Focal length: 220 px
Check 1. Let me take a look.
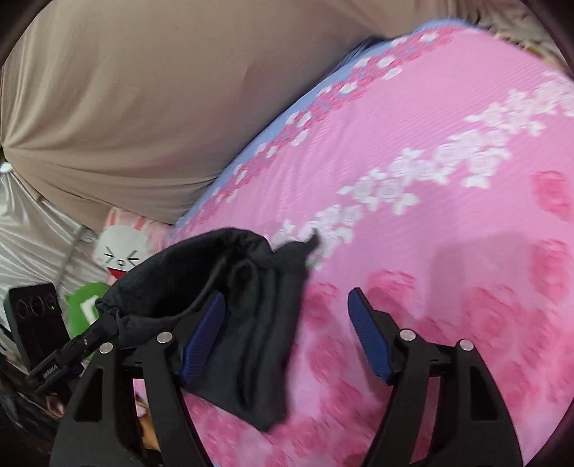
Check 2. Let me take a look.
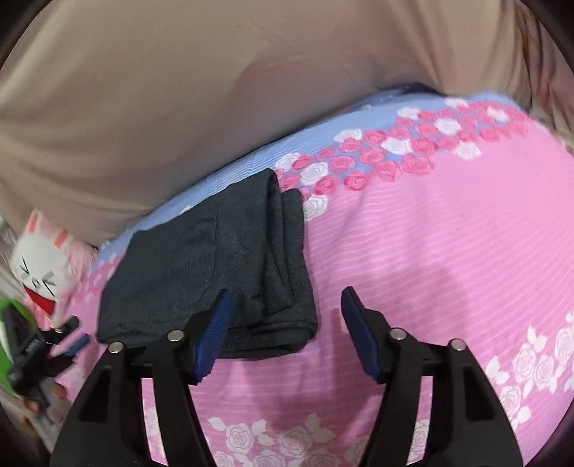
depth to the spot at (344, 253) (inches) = 7
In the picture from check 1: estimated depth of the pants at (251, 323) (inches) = 7
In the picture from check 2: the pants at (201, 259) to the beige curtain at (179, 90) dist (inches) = 9
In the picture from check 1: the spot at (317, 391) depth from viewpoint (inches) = 5
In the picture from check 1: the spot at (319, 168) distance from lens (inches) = 10
